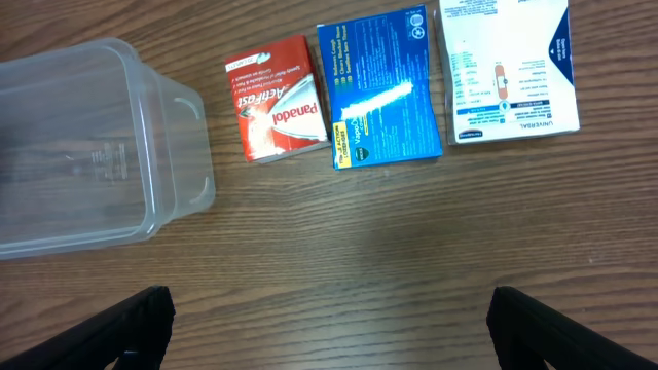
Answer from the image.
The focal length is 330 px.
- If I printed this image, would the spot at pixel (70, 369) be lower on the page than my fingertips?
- Yes.
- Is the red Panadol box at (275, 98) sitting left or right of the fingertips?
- Easy: left.
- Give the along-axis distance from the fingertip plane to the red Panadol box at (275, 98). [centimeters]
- Approx. 19.7 cm.
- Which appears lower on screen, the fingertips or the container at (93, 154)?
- In the picture, the fingertips appear lower than the container at (93, 154).
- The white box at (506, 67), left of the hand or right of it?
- Hmm, right.
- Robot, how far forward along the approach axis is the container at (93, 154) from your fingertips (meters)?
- Roughly 0.243 m.
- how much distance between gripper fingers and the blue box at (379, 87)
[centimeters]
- roughly 18.9 cm
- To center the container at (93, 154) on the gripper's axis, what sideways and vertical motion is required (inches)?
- It's 9.3 in left and 1.6 in down.
